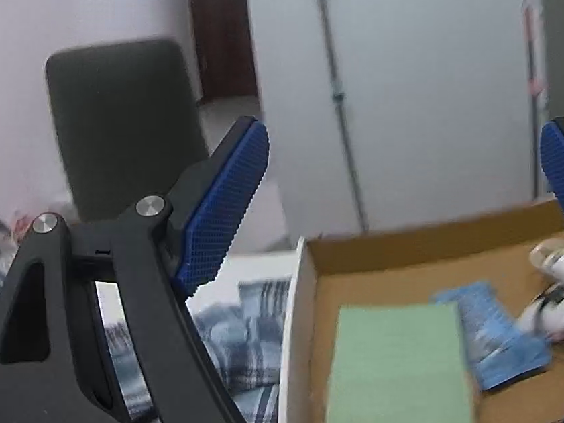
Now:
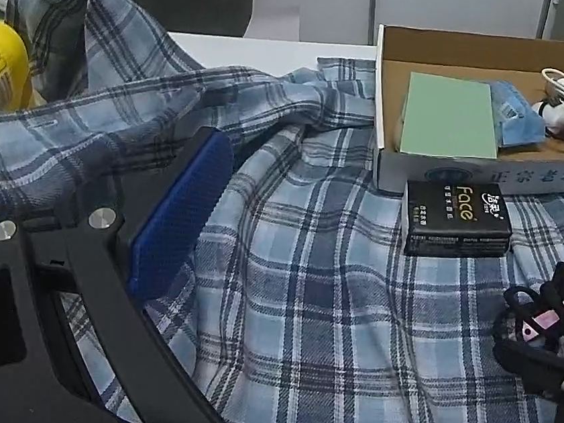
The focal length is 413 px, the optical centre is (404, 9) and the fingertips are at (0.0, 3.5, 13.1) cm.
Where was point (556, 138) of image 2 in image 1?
out of view
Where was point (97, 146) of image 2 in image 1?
out of view
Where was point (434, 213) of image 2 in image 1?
out of view
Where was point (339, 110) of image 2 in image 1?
[255, 366]
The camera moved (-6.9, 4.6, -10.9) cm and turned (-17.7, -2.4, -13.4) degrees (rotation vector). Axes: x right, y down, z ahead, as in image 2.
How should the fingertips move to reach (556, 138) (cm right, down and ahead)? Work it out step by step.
In image 1: out of view, so can't triangulate
Estimated depth ≈ 33.5 cm
Right of the camera ≈ 13.4 cm
Down from the camera ≈ 11.4 cm
Offset = (right, down, depth) - fingertips = (13.4, 11.4, 33.5) - (0.0, 3.5, 13.1) = (13.4, 7.9, 20.4) cm
Would closing now pinch that exact spot? no
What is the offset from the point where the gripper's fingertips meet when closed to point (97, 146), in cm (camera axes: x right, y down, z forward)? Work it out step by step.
In image 1: out of view, so can't triangulate
Estimated depth ≈ 15.1 cm
Right of the camera ≈ -14.9 cm
Down from the camera ≈ 6.6 cm
Offset = (right, down, depth) - fingertips = (-14.9, 6.6, 15.1) - (0.0, 3.5, 13.1) = (-14.9, 3.1, 2.0) cm
Would closing now pinch that exact spot? no
